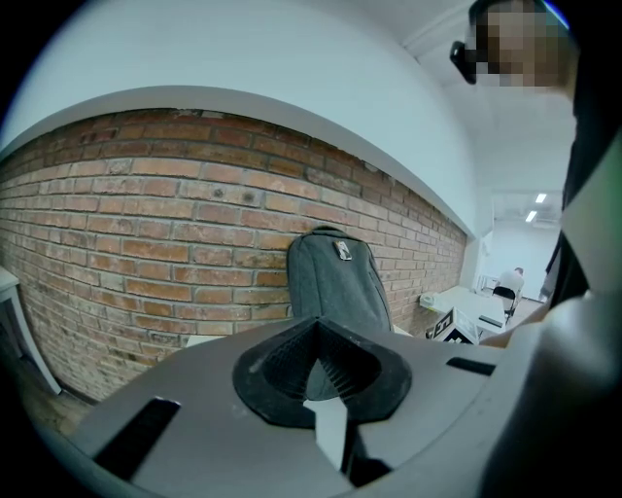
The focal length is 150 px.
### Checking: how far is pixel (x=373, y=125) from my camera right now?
Roughly 14.4 inches.

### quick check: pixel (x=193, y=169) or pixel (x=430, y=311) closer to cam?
Pixel (x=193, y=169).

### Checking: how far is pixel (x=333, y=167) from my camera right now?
Roughly 19.3 inches.

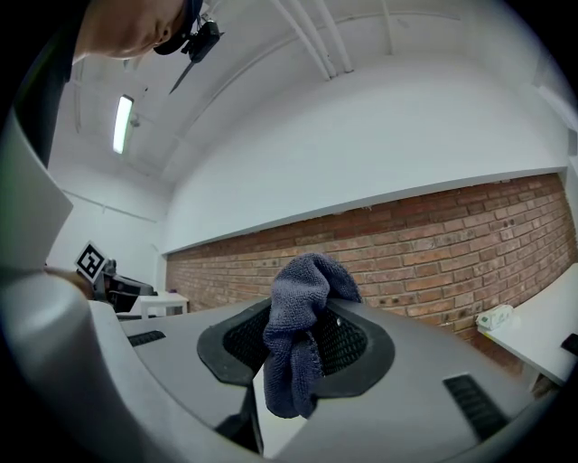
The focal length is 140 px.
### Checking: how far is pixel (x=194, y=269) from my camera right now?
Roughly 56.7 inches.

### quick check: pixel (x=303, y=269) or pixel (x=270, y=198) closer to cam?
Pixel (x=303, y=269).

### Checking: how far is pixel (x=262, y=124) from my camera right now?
Roughly 43.0 inches.

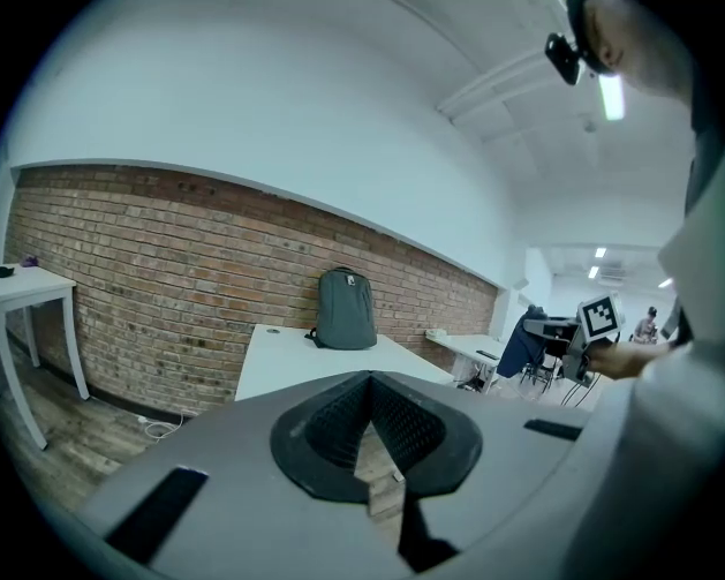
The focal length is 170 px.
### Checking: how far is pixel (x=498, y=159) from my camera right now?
Roughly 62.7 inches.

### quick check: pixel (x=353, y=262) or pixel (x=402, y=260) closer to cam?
Pixel (x=353, y=262).

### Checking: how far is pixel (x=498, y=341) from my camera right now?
Roughly 63.0 inches.

